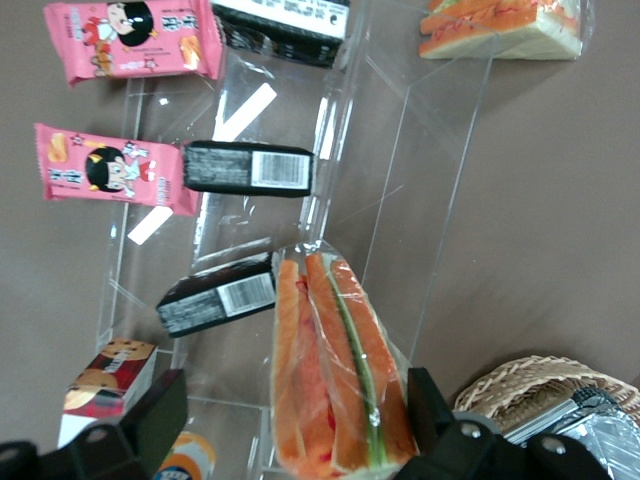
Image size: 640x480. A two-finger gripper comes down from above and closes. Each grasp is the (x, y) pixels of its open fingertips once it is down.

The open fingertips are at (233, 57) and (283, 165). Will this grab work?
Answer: No

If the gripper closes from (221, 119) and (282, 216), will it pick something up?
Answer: Yes

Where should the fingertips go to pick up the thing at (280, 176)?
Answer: [[251, 209], [255, 128]]

